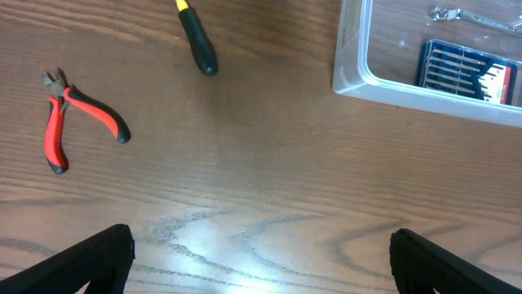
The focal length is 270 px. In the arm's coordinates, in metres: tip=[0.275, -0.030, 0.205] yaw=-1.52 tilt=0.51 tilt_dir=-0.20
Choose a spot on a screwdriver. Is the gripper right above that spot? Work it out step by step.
Screwdriver: at (204, 53)
Going straight down, the gripper lands at: (235, 184)
Gap right in the image ≈ -0.038 m
Gap up in the image ≈ 0.145 m
Image right, in the arm's axes = (cos(yaw), sin(yaw)) = (cos(-1.52), sin(-1.52)) = (0.051, -0.999)
Image up, in the arm's axes = (-sin(yaw), cos(yaw)) = (0.999, 0.051)
Move = gap right × image right + gap up × image up = -0.038 × (0.051, -0.999) + 0.145 × (0.999, 0.051) = (0.143, 0.045) m
Target = tip + move = (0.275, -0.030) + (0.143, 0.045) = (0.418, 0.015) m
Distance to move = √(0.143² + 0.045²) = 0.150 m
Lined up (within 0.02 m)? 0.150 ≥ 0.02, so no
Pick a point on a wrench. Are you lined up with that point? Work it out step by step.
Wrench: at (441, 15)
Going straight down, the gripper lands at: (235, 184)
Gap right in the image ≈ 0.263 m
Gap up in the image ≈ 0.219 m
Image right, in the arm's axes = (cos(yaw), sin(yaw)) = (cos(-1.52), sin(-1.52)) = (0.051, -0.999)
Image up, in the arm's axes = (-sin(yaw), cos(yaw)) = (0.999, 0.051)
Move = gap right × image right + gap up × image up = 0.263 × (0.051, -0.999) + 0.219 × (0.999, 0.051) = (0.232, -0.252) m
Target = tip + move = (0.275, -0.030) + (0.232, -0.252) = (0.507, -0.282) m
Distance to move = √(0.232² + (-0.252)²) = 0.343 m
Lined up (within 0.02 m)? 0.343 ≥ 0.02, so no
